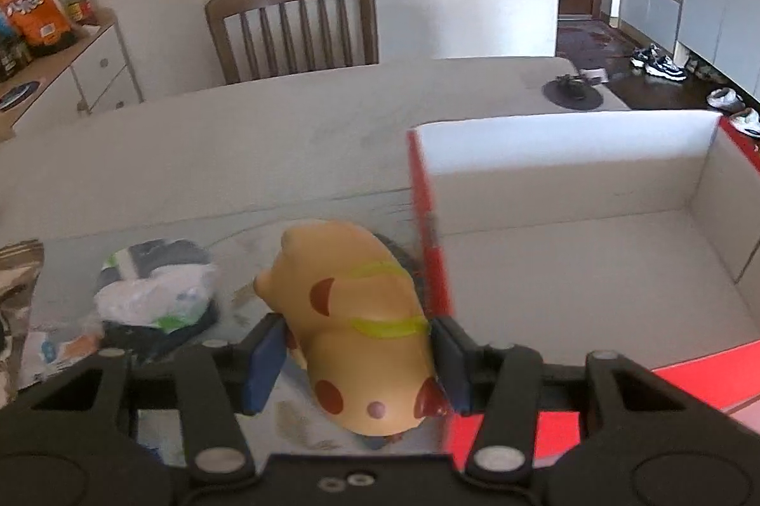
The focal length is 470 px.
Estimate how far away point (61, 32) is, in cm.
97.1
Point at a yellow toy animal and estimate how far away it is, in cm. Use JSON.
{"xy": [348, 305], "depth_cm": 12.8}
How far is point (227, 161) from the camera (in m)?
0.53
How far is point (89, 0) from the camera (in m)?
1.11
